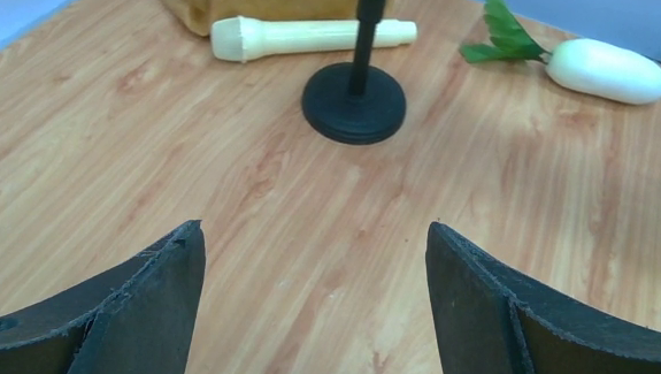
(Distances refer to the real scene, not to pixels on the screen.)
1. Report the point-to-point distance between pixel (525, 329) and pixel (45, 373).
About 6.9 cm
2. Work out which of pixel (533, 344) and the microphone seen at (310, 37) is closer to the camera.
Pixel (533, 344)
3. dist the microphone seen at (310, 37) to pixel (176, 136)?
About 18.5 cm
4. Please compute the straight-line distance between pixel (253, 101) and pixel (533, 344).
About 46.6 cm
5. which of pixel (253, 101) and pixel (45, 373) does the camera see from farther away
Pixel (253, 101)
